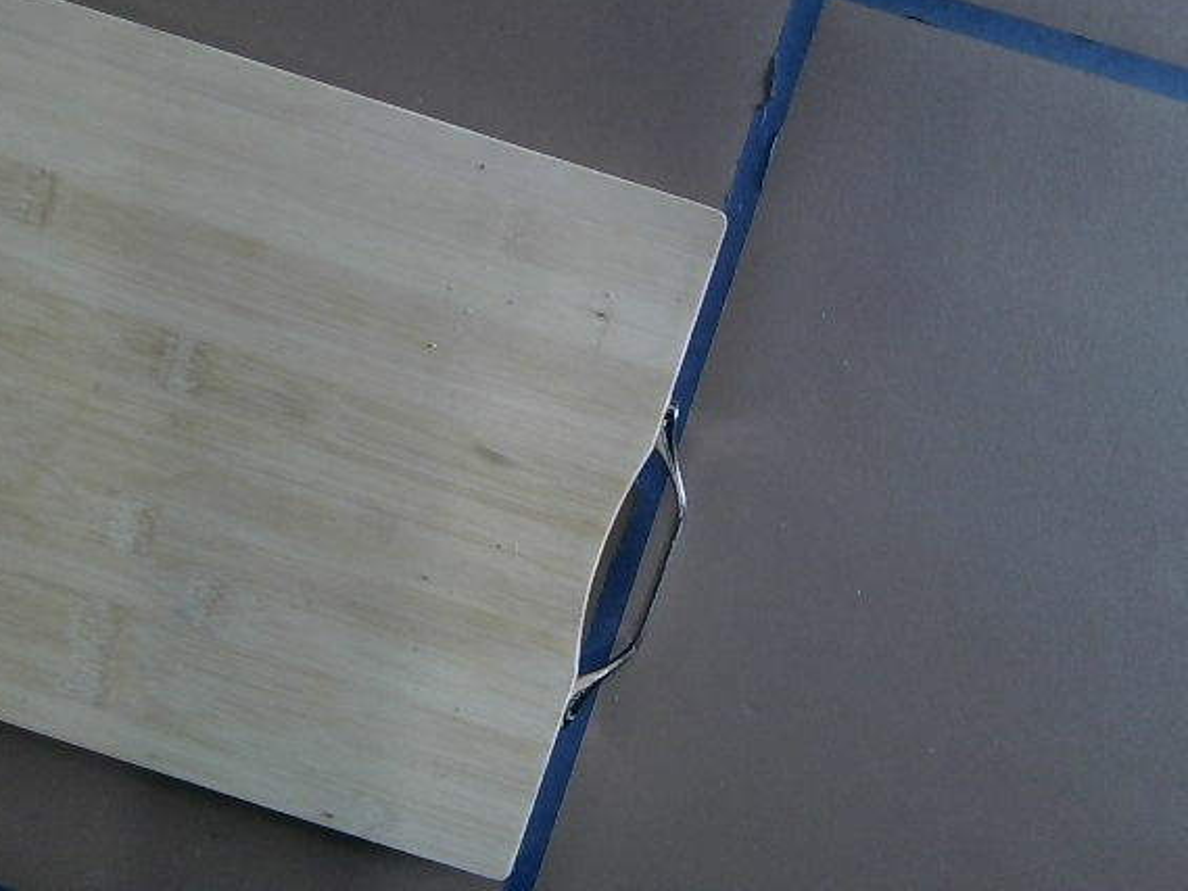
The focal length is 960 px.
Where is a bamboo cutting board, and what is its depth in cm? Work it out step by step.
Location: (262, 378)
Opposite edges: (75, 742), (291, 75)
Size in the image = sqrt((291 - 75)^2 + (742 - 75)^2) = 701 px
Actual size: about 24.0 cm
Distance = focal length * actual size / size in the image = 960 * 24.0 / 701 = 32.9 cm
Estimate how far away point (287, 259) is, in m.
0.321
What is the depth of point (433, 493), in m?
0.325
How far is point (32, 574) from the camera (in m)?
0.331
